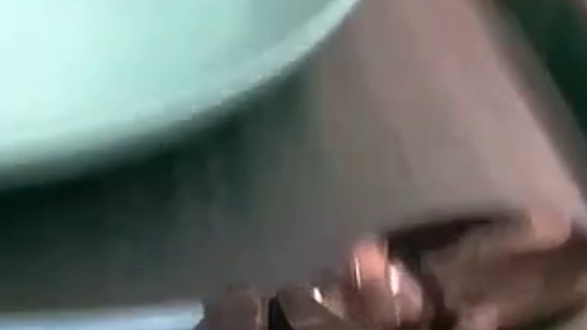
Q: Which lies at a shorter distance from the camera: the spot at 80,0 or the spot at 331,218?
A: Comparing the spot at 80,0 and the spot at 331,218, the smaller distance from the camera belongs to the spot at 331,218.
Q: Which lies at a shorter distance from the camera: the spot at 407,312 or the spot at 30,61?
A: Comparing the spot at 407,312 and the spot at 30,61, the smaller distance from the camera belongs to the spot at 407,312.
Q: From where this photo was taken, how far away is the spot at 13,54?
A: The distance from the camera to the spot at 13,54 is 203 mm.
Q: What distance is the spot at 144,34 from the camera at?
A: Relative to the camera, the spot at 144,34 sits at a depth of 216 mm.
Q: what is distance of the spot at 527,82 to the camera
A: The spot at 527,82 is at a depth of 230 mm.
